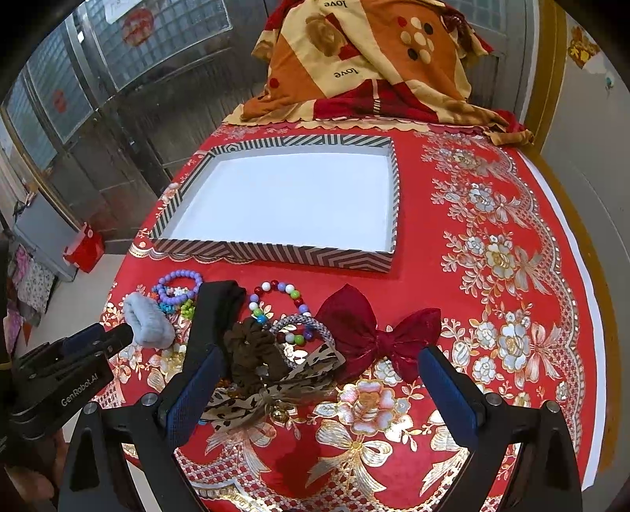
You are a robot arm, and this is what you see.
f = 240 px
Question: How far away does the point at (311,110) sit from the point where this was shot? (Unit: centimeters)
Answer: 43.7

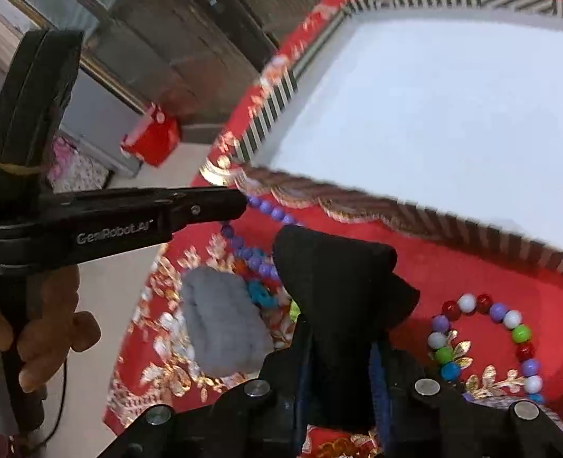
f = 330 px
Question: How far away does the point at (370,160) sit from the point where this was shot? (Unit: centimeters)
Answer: 22.4

